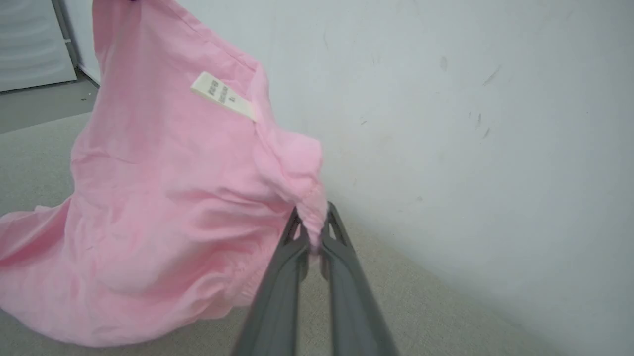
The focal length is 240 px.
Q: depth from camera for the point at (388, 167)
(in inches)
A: 17.5
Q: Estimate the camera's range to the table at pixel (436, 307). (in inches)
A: 13.1
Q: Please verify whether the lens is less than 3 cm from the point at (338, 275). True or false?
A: False.
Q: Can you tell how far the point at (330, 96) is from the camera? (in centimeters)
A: 44.9
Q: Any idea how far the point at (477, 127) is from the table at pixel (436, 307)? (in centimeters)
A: 25.7
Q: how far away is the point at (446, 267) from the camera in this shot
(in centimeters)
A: 46.6
